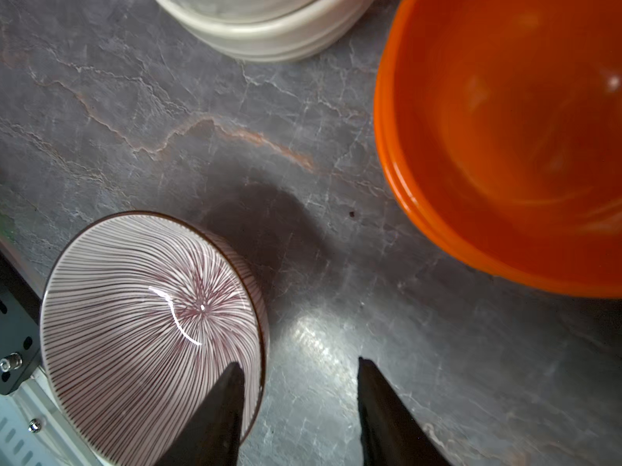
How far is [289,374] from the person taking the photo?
16.3cm

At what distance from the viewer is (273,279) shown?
0.160 metres

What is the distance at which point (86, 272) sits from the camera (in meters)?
0.133

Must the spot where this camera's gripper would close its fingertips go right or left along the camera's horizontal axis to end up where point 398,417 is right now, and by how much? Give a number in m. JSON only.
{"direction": "right", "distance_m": 0.027}

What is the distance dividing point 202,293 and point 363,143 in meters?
0.129

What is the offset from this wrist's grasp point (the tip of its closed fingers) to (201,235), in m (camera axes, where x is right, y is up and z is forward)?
(-0.044, 0.048, 0.019)

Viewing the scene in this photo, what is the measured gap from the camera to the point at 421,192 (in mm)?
81

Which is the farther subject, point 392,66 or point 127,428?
point 127,428

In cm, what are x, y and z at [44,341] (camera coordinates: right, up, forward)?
(-13.4, -5.1, 12.4)

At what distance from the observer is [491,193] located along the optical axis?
12.0 cm

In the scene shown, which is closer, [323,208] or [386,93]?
[386,93]

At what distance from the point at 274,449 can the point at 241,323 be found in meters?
0.082

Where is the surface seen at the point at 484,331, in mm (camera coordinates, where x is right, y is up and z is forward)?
(92, -49, 146)

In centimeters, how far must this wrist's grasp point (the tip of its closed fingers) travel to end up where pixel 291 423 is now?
9.3

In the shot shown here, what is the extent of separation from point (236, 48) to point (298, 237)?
0.093 m

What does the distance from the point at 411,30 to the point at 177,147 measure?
0.141 metres

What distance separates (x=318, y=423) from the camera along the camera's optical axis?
16.2 cm

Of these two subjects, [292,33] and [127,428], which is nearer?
[292,33]

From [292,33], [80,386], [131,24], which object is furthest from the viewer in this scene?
[131,24]

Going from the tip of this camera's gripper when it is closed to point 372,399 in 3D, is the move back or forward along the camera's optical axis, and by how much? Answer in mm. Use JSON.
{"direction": "back", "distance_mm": 17}

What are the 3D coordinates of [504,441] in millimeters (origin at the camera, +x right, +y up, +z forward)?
(103, -105, 148)

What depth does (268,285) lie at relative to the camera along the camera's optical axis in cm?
16.0

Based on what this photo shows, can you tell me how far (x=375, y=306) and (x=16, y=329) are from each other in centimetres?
25.6

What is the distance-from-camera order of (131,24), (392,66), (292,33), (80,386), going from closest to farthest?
(392,66)
(292,33)
(80,386)
(131,24)

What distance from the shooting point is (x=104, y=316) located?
5.70 inches

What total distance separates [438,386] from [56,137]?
0.289 m

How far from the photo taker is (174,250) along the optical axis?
0.153m
